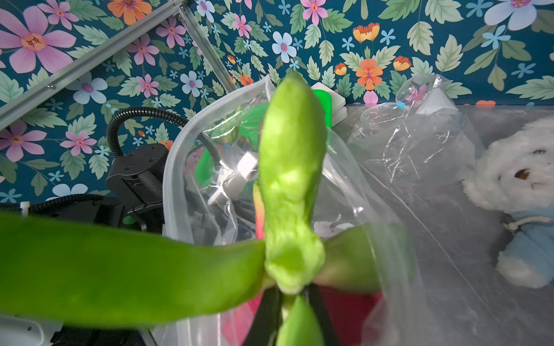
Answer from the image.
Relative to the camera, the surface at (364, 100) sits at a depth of twenty-three inches.
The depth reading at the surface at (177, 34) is twenty-seven inches.
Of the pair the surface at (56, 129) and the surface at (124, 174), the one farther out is the surface at (56, 129).
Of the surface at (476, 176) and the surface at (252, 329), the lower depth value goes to the surface at (252, 329).
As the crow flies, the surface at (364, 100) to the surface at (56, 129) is thirty-four inches.
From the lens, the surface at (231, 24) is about twenty-five inches away.
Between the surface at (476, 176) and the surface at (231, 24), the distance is twenty-nine inches.
